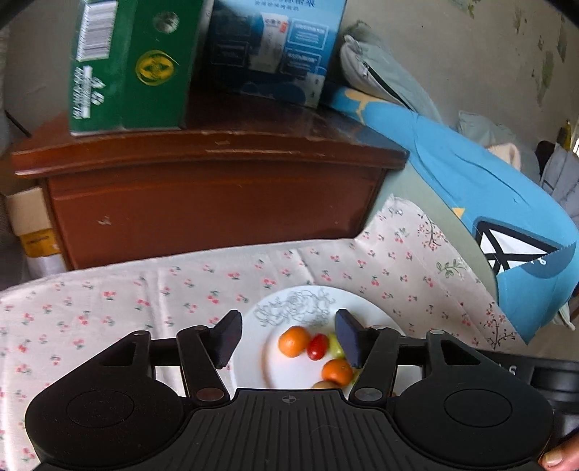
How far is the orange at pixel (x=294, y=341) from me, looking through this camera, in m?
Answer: 0.243
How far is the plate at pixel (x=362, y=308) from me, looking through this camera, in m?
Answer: 0.320
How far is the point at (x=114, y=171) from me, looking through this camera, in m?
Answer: 0.214
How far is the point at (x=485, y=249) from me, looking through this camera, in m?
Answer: 0.266
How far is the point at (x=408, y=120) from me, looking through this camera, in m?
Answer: 0.352
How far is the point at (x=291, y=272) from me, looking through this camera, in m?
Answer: 0.355
